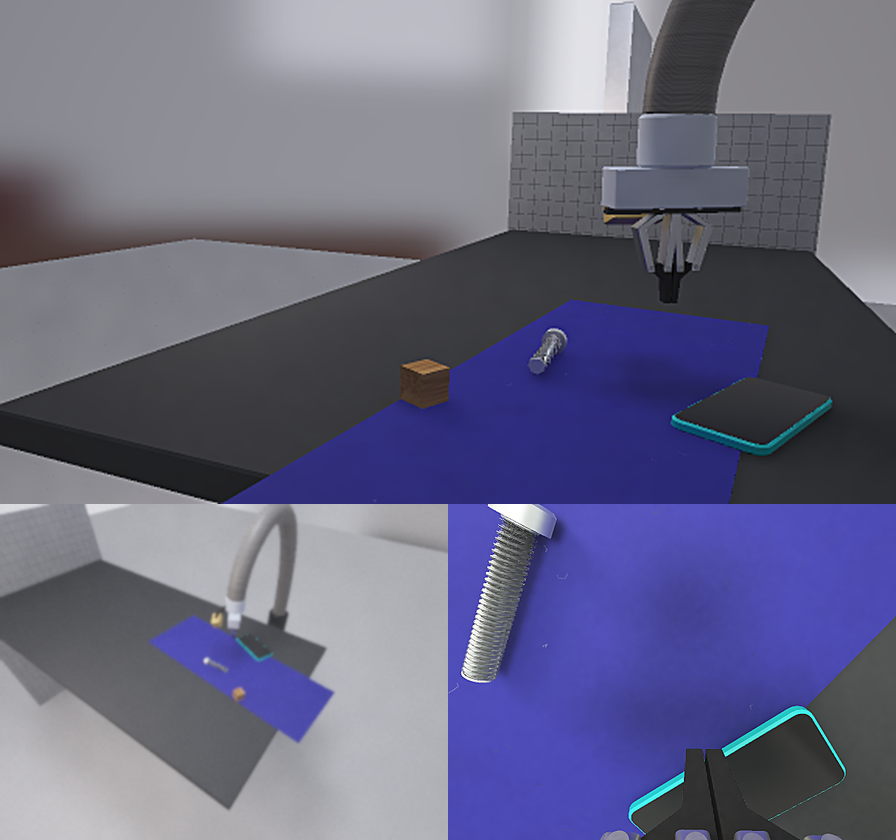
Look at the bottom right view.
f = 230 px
Is the bolt on the gripper's line, within 5 cm? Yes or no? Answer: no
Looking at the image, is the phone situated on the gripper's left or right? Reply in plain English. Answer: That's right.
In the direction the gripper is pointing, how far off is the bolt? Reply in plain English. Answer: About 5.3 cm.
Which way in the onboard image, up or down, gets the tool pointing at the phone? Reply in plain English. Answer: Direction: down.
Along the gripper's forward direction, how far do the fingertips have left to the phone? Reply in plain English. Answer: 6.7 cm or so.
